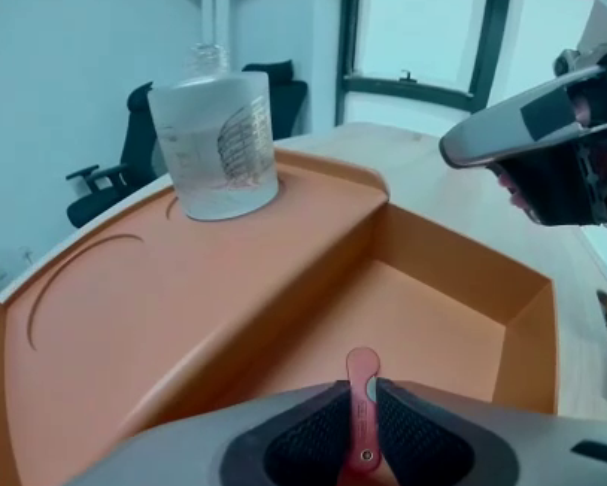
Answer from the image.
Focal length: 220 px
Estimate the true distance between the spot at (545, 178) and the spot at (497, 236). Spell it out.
nineteen centimetres
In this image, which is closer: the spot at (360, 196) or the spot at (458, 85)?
the spot at (360, 196)
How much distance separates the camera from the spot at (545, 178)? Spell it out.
eight centimetres
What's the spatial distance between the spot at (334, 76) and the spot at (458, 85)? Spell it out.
seventy-eight centimetres
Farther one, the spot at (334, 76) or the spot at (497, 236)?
the spot at (334, 76)
